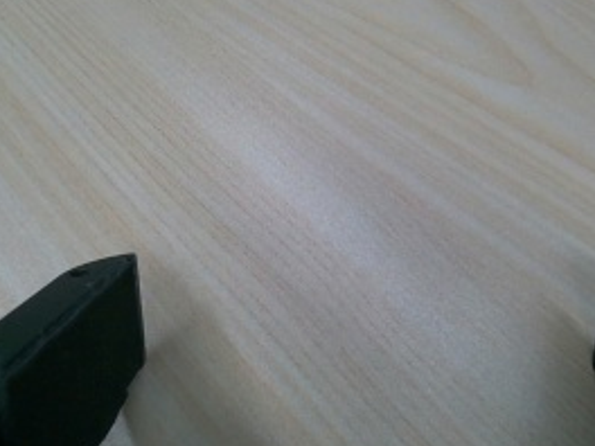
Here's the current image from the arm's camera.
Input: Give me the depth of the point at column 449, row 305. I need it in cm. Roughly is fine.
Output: 10
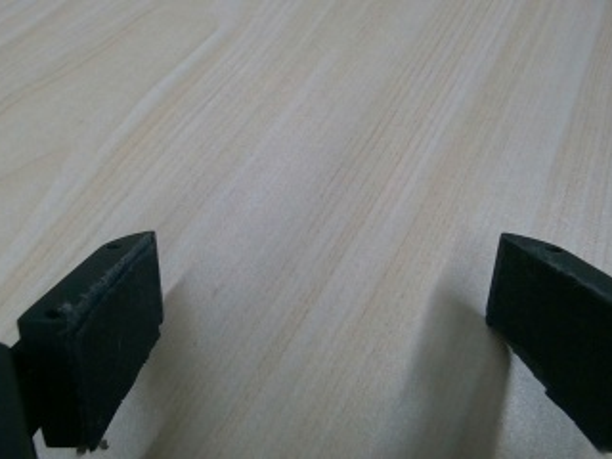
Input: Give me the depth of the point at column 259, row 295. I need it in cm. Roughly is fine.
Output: 11
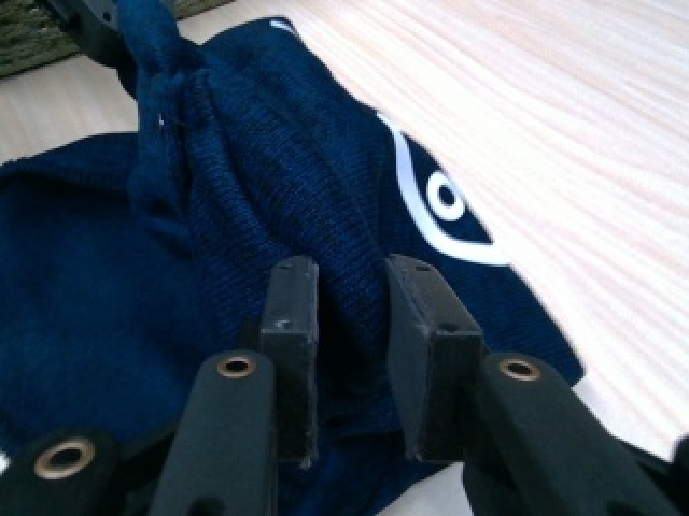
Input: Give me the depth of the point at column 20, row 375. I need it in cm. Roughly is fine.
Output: 16
